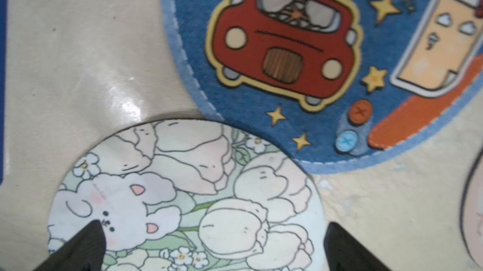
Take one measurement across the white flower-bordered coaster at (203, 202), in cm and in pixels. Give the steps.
True span ≈ 17.0 cm
Edge pixels: (49, 215), (323, 215)
Apparent span = 323 − 49 = 274 px
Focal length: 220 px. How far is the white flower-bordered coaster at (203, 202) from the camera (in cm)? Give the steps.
Distance from the camera = focal length × true span / apparent span = 220 × 17.0 / 274 = 13.6 cm
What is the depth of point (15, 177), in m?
0.13
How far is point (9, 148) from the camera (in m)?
0.12
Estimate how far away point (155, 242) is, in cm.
14.2
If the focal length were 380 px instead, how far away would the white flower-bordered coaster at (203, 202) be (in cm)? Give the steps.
Distance from the camera = focal length × true span / apparent span = 380 × 17.0 / 274 = 23.6 cm
